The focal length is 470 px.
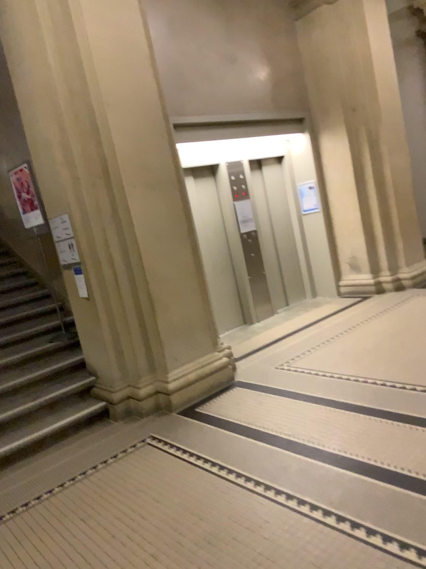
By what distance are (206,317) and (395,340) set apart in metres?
1.79

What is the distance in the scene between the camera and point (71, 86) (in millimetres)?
3801

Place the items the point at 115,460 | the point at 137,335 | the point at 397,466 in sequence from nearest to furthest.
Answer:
1. the point at 397,466
2. the point at 115,460
3. the point at 137,335

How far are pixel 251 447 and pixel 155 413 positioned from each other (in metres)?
1.18

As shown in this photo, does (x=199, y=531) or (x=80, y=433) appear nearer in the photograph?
(x=199, y=531)

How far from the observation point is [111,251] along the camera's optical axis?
3969 millimetres

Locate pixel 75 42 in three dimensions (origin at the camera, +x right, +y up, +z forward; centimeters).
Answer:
(-110, 191, 379)

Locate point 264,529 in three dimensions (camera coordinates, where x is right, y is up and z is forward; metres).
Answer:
(0.25, -1.20, 2.24)

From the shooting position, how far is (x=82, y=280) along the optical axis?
13.2 ft

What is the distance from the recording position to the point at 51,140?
3871 mm

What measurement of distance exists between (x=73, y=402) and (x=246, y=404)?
160 centimetres

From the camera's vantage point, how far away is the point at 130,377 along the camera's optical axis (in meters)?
4.12

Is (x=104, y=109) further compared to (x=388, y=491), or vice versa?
(x=104, y=109)

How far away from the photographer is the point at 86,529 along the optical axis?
8.33ft

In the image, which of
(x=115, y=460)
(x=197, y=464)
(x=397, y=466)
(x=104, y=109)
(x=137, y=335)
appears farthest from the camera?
(x=137, y=335)

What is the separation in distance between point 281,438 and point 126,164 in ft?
7.90

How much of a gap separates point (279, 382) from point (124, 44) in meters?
3.10

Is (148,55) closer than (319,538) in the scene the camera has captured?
No

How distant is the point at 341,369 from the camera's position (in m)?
4.04

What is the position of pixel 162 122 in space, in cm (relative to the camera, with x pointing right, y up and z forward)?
(-44, 137, 411)

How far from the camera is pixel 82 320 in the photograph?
4.20 meters

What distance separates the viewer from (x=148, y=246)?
12.9 ft

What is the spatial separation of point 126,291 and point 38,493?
64.8 inches
